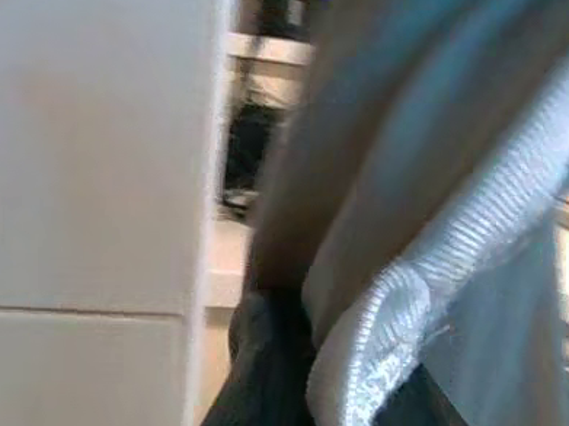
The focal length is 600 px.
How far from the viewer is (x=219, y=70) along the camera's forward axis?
0.24 m

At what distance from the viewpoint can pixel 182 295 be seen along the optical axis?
0.27 metres

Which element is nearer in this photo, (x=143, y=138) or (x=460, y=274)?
(x=460, y=274)

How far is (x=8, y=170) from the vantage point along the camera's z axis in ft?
0.77

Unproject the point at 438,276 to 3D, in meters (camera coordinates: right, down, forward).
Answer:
(0.016, 0.007, 0.061)

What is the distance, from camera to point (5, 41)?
22.1cm

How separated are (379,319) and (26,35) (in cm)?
20.8

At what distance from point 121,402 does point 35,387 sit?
40mm

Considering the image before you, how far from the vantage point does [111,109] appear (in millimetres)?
237

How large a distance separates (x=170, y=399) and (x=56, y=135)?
0.442 ft

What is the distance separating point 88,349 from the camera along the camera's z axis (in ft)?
0.87

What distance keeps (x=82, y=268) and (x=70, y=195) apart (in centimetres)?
3.2

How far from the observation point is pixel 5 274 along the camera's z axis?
0.804 feet

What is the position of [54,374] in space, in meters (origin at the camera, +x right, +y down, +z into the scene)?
(-0.106, 0.074, 0.264)

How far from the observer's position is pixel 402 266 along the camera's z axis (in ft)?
0.20

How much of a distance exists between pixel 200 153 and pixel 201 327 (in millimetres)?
84

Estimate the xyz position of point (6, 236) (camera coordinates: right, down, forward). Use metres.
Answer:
(-0.114, 0.010, 0.241)

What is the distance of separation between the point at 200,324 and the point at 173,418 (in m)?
0.05

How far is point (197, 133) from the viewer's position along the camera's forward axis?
0.815 feet

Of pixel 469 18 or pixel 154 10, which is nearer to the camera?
pixel 469 18
